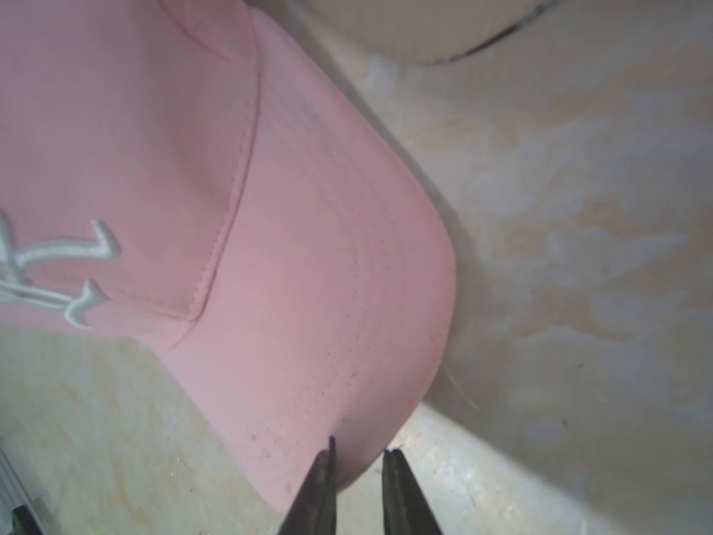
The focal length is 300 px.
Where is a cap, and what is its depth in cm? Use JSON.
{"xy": [174, 197], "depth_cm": 10.8}
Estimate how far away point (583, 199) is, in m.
0.08
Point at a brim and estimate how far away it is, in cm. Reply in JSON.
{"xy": [326, 262], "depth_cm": 11.2}
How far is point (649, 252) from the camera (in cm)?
7.7
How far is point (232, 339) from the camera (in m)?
0.13
